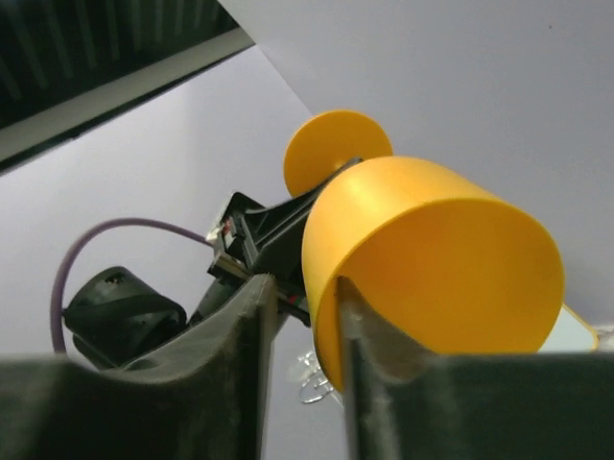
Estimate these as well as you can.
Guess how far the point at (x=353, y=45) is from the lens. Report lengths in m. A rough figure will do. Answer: 0.79
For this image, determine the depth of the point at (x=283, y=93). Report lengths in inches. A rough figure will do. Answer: 40
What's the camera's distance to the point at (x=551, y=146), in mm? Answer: 611
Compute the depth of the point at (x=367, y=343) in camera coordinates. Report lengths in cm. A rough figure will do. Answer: 8
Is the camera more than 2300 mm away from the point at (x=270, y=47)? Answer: No.
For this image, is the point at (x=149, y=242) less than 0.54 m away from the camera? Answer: No.
